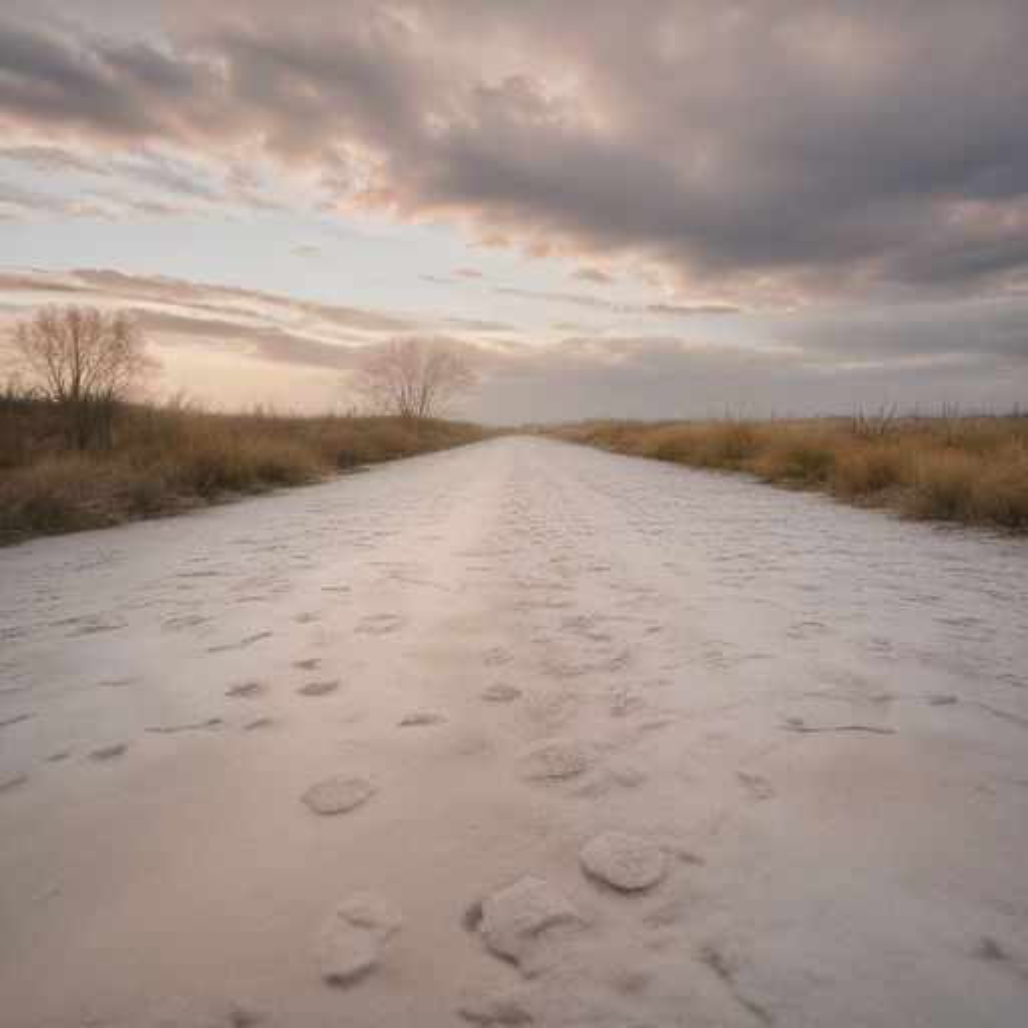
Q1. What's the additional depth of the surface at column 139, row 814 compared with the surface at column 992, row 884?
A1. 7.8 inches more distance.

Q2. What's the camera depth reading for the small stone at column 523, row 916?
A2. The depth is 37.6 inches.

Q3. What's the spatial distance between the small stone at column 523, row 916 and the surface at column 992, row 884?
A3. That's roughly 25.4 inches.

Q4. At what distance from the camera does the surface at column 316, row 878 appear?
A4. Its depth is about 40.9 inches.

